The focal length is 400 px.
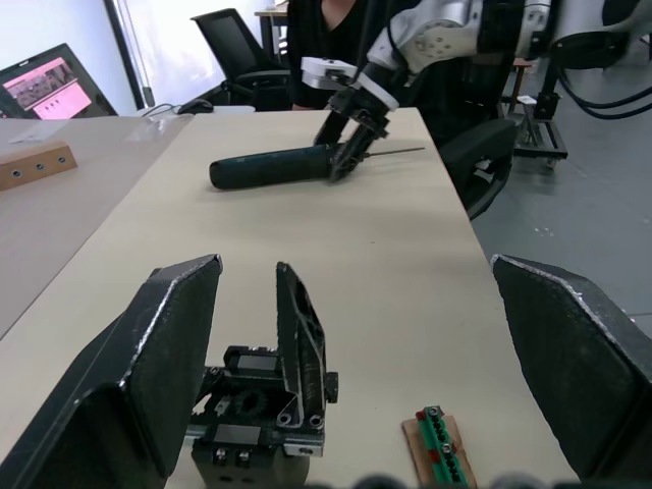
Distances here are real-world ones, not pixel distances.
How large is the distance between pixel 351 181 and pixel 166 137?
1.090 ft

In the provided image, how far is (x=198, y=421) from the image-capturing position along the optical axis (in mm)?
179

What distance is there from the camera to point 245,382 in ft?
0.64

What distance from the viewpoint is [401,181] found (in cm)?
47.6

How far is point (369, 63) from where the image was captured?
44.0cm

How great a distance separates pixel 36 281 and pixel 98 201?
0.14 metres

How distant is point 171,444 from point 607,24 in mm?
397

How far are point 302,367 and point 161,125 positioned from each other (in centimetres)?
62.9

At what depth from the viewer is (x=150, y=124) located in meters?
0.68

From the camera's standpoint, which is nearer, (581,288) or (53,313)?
(581,288)

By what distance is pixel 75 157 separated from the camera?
0.58 metres

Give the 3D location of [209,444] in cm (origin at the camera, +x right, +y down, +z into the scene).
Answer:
(-4.8, 8.3, 16.6)

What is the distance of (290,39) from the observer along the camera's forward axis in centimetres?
93.8

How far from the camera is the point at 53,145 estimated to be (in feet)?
1.77

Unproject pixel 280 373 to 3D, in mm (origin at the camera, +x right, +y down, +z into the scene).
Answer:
(-22, 63, 194)

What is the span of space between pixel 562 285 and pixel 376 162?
0.46 metres

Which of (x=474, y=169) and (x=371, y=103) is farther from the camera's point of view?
(x=474, y=169)

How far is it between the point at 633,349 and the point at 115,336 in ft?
0.27

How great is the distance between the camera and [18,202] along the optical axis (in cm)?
47.5

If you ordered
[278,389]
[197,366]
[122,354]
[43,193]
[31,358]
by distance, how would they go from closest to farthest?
[122,354] < [197,366] < [278,389] < [31,358] < [43,193]

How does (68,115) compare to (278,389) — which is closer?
(278,389)

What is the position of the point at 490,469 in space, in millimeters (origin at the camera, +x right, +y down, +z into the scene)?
(88, 120, 213)

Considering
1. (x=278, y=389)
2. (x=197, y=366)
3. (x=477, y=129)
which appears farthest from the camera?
(x=477, y=129)
